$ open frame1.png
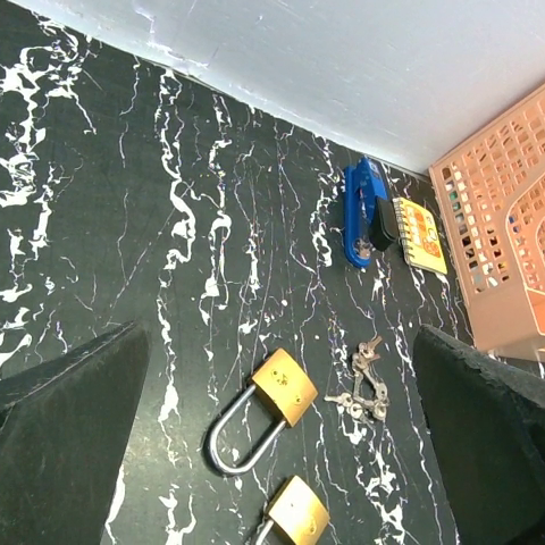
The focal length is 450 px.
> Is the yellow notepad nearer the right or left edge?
Right
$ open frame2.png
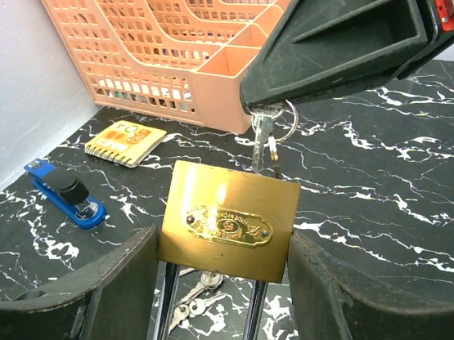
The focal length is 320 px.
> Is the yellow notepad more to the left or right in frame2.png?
Left
